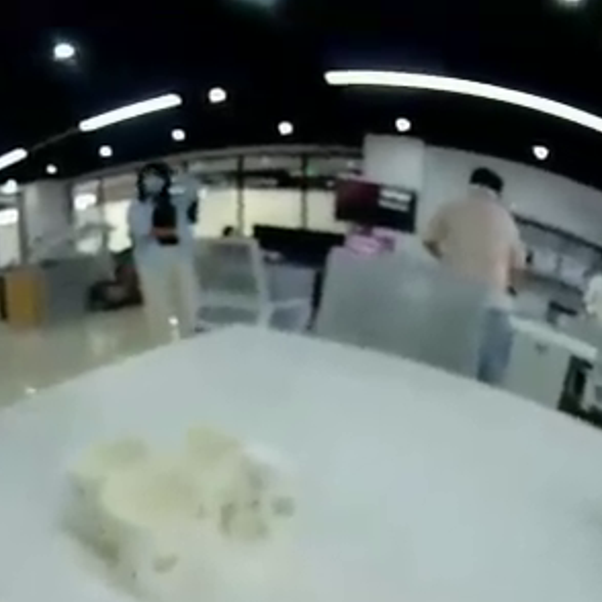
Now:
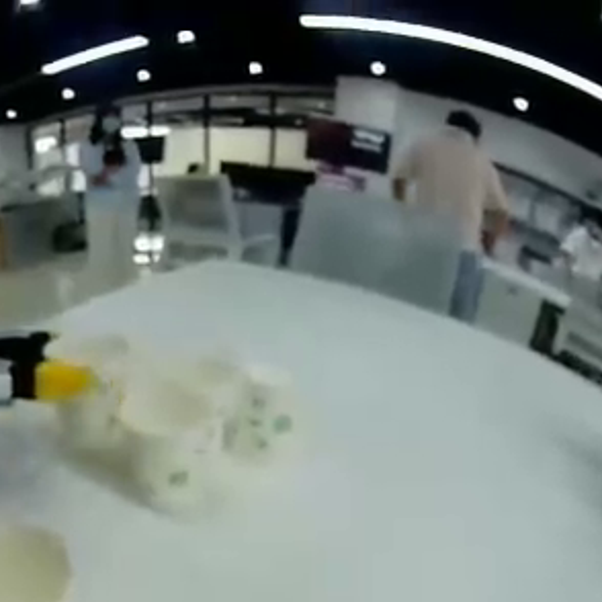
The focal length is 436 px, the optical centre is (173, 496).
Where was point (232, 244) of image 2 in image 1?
[261, 308]
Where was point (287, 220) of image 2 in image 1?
[316, 283]
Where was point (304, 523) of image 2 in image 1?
out of view
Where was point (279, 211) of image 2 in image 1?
[309, 274]
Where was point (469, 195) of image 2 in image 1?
[494, 254]
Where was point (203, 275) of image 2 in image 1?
[218, 344]
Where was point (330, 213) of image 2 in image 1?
[356, 277]
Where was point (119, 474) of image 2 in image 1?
[107, 557]
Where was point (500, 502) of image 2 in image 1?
[521, 587]
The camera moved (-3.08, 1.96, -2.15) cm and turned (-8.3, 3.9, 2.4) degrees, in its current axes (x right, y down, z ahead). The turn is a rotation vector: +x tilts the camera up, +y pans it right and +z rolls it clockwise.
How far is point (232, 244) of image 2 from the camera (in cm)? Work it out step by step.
Same point in image 1: (261, 308)
Lens distortion: too large to triangulate
Depth ≈ 184.1 cm
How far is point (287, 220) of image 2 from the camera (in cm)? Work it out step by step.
Same point in image 1: (316, 283)
Lens distortion: too large to triangulate
Depth ≈ 356.5 cm
